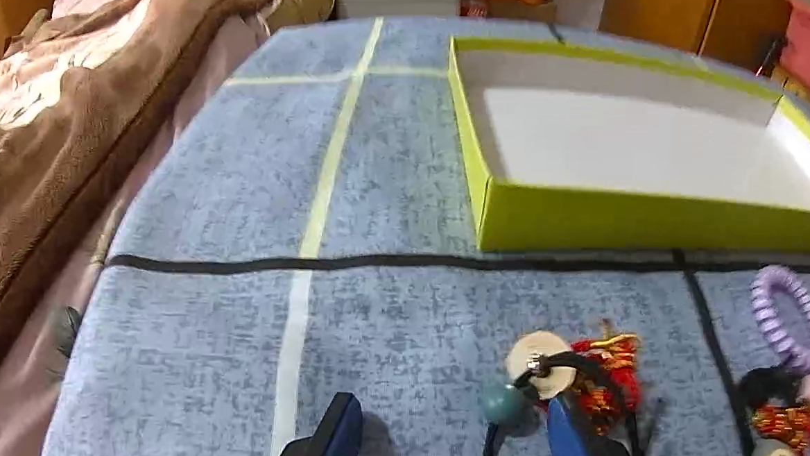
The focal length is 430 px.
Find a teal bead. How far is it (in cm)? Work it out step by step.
Position in the image: (507, 404)
Endpoints: (483, 393), (523, 417)
Size in the image = sqrt((523 - 483)^2 + (417 - 393)^2) = 47 px
Actual size ≈ 1.4 cm
Distance from the camera = focal length * actual size / size in the image = 430 * 1.4 / 47 = 12.8 cm
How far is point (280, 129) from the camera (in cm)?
21.0
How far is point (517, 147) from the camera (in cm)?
20.6
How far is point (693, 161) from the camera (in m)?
0.215
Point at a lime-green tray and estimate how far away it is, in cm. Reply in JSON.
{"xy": [514, 216], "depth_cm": 14.8}
